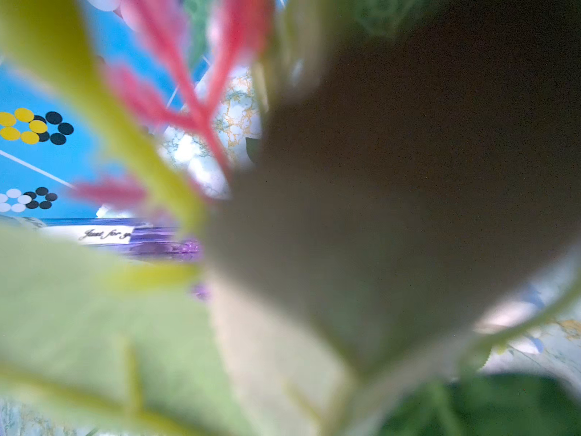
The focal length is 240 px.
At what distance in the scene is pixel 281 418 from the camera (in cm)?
6.7

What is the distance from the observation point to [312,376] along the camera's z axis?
0.244ft

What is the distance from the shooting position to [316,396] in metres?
0.071

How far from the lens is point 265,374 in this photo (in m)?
0.064

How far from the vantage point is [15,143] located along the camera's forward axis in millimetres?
359

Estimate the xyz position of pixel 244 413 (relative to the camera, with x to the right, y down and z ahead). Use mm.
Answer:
(-11, 45, 61)

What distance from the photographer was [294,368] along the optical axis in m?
0.067

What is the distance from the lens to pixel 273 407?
0.065m

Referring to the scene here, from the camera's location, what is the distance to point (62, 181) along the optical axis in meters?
0.416

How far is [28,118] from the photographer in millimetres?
355
